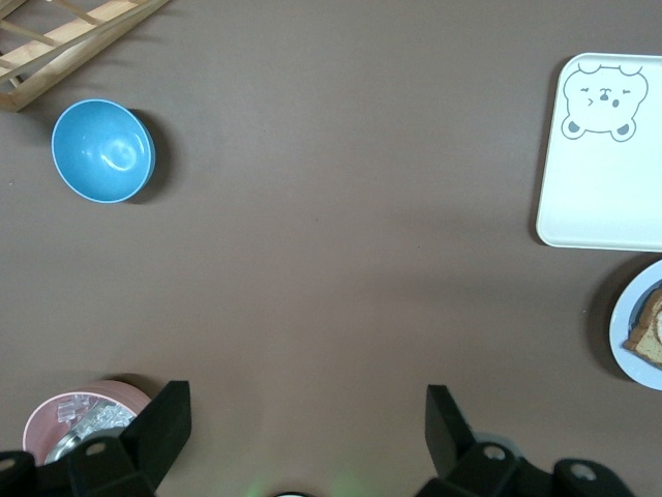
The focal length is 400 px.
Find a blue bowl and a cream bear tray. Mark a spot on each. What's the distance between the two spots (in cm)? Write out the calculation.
Blue bowl: at (104, 155), depth ≈ 57.1 cm
Cream bear tray: at (601, 197), depth ≈ 58.3 cm
Gap across the image ≈ 72.3 cm
Depth gap = 58.3 − 57.1 = 1.2 cm
Total distance = √(gap across the image² + depth gap²) = √(72.3² + 1.2²) = 72.3 cm
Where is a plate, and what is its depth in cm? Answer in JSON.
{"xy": [637, 368], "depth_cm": 60.4}
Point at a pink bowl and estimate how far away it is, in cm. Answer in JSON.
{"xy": [42, 432], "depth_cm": 61.6}
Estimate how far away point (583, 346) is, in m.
0.631
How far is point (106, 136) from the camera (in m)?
0.562
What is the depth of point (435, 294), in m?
0.617
